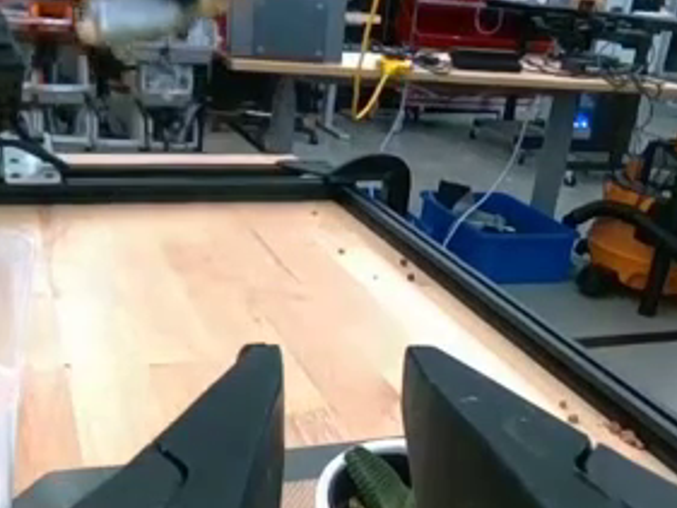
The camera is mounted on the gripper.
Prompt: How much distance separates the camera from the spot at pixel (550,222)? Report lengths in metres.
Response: 3.077 metres

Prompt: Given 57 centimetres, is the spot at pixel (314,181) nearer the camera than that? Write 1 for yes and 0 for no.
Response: 0

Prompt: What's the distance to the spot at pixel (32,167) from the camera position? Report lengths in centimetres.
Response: 72.6 centimetres

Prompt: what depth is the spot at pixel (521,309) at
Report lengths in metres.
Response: 0.574 metres

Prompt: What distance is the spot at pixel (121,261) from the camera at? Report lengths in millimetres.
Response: 607 millimetres

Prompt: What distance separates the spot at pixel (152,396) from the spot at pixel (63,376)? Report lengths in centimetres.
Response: 5.4 centimetres

